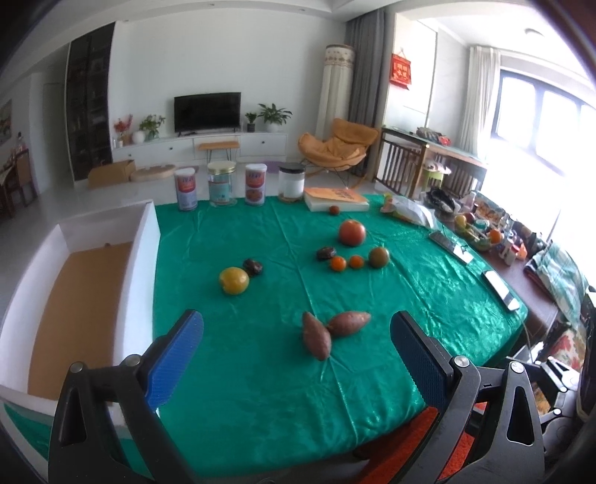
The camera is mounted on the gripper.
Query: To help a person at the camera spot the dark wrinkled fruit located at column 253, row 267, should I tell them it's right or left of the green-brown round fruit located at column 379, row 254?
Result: left
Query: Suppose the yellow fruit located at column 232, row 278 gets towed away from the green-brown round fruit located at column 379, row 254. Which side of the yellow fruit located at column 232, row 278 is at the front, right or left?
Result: left
